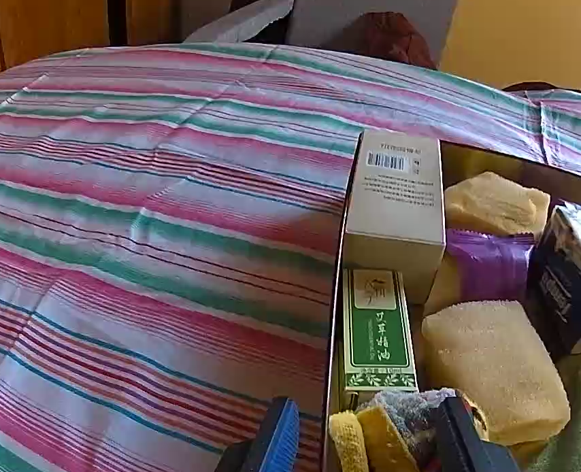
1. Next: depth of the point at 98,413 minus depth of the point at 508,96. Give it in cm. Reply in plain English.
Something like -28.9 centimetres.
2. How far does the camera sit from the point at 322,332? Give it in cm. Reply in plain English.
Its depth is about 22.1 centimetres.
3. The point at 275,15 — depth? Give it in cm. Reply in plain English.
I'd say 85.7 centimetres.
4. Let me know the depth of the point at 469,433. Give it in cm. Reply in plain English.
Approximately 8.7 centimetres.
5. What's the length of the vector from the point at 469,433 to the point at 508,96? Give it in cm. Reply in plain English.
Somewhere around 50.4 centimetres.
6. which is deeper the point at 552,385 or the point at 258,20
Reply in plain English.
The point at 258,20 is the more distant one.
